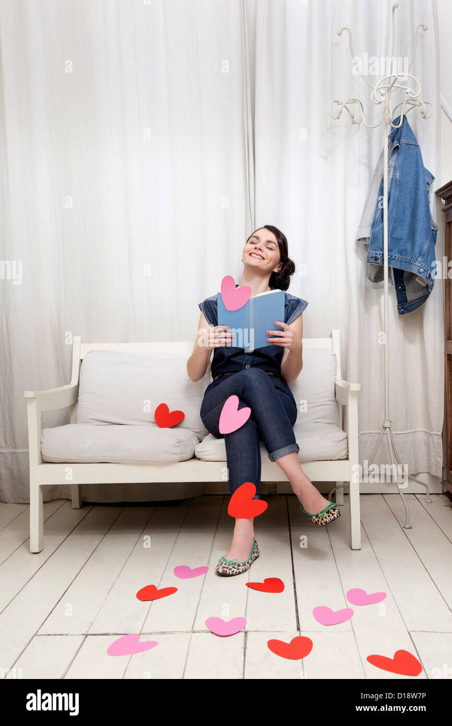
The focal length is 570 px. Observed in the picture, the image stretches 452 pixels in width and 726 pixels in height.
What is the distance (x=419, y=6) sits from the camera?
2467 millimetres

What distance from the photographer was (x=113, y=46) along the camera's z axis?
8.32 ft

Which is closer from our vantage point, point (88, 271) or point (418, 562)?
point (418, 562)

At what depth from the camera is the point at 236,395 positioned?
1997 millimetres

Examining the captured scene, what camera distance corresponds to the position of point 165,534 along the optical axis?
2.19m

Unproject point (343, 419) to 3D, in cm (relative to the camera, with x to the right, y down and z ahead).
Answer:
(50, 24, 243)

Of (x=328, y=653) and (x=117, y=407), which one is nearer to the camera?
(x=328, y=653)

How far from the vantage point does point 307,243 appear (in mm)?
2570

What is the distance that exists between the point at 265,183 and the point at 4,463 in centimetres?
177

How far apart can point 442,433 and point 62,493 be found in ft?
5.94

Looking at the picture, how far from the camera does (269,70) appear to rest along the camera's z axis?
2.50 metres

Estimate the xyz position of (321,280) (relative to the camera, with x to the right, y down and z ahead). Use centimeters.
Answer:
(43, -37, 258)

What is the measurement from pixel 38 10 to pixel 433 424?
2561 millimetres

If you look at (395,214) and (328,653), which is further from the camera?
(395,214)

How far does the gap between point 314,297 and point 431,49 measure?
1.18m

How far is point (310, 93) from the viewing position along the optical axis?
8.22 feet

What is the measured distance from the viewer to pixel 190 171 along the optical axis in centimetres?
257

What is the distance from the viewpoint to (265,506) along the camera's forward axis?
1.85 metres

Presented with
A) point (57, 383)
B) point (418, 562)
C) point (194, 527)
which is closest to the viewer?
point (418, 562)

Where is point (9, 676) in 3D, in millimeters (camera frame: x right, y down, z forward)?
(-479, 691, 1259)

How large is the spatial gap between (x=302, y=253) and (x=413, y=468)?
1.12 metres

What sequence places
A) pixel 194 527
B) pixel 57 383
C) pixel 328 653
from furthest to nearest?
pixel 57 383 → pixel 194 527 → pixel 328 653

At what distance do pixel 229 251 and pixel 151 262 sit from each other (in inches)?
14.3
